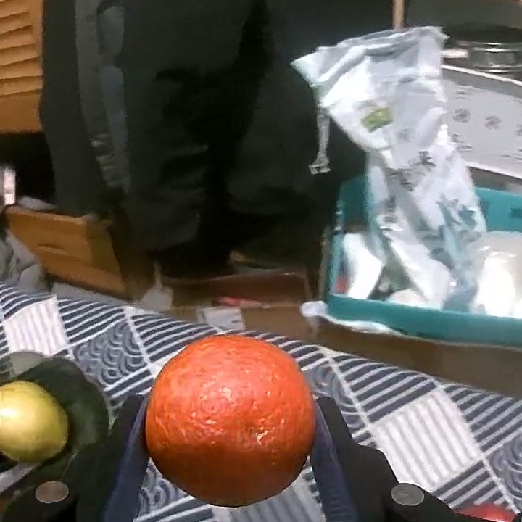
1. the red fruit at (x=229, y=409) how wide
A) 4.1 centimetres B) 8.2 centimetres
A
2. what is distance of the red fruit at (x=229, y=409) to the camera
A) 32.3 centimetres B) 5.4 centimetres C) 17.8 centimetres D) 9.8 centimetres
D
